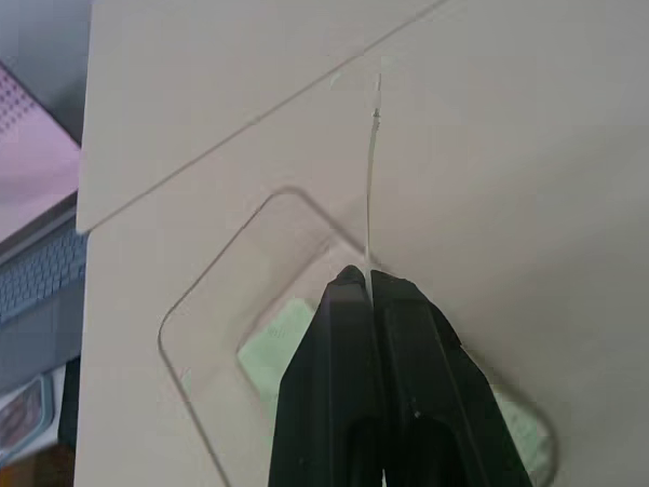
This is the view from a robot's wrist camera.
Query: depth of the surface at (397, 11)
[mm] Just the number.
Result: 308
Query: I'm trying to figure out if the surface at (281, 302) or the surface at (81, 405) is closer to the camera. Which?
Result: surface at (281, 302)
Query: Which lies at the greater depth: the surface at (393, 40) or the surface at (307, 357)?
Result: surface at (393, 40)
